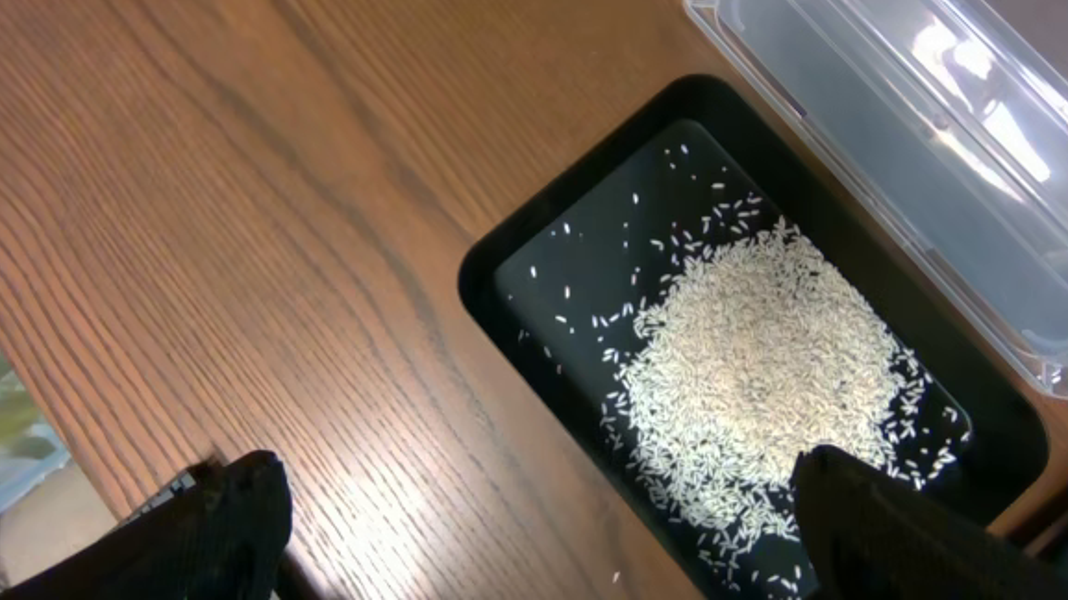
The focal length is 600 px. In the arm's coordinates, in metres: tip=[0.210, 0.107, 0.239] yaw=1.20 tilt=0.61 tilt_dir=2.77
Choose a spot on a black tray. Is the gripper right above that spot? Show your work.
Black tray: at (637, 189)
Where the gripper would land: (534, 396)
Gap right in the image ≈ 0.059 m
Gap up in the image ≈ 0.121 m
Image right, in the arm's axes = (cos(yaw), sin(yaw)) = (cos(1.20), sin(1.20)) = (0.362, 0.932)
Image up, in the arm's axes = (-sin(yaw), cos(yaw)) = (-0.932, 0.362)
Move = gap right · image right + gap up · image up = 0.059 · (0.362, 0.932) + 0.121 · (-0.932, 0.362) = (-0.091, 0.099) m
New position = tip + move = (0.210, 0.107) + (-0.091, 0.099) = (0.119, 0.206) m
Distance to move = √((-0.091)² + 0.099²) = 0.134 m
Lined up (within 0.02 m)? 0.134 ≥ 0.02, so no
